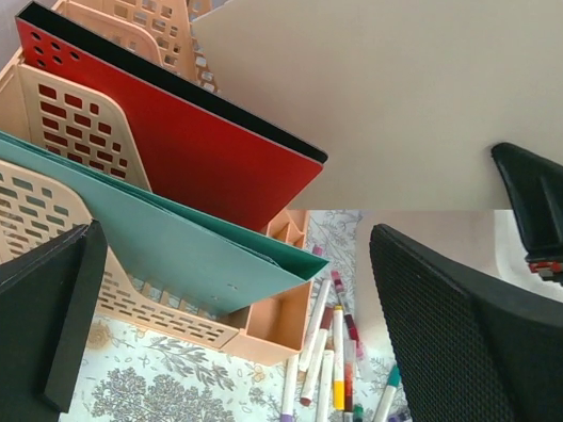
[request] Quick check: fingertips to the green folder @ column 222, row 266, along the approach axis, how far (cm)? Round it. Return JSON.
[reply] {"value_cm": 7}
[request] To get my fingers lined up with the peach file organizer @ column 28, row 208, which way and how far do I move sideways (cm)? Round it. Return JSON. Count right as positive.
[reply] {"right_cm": -16}
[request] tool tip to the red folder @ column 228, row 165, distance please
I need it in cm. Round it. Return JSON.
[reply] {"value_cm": 22}
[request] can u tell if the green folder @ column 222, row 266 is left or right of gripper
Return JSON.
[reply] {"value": "left"}
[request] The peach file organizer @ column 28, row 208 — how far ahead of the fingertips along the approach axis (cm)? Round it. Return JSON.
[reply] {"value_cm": 11}
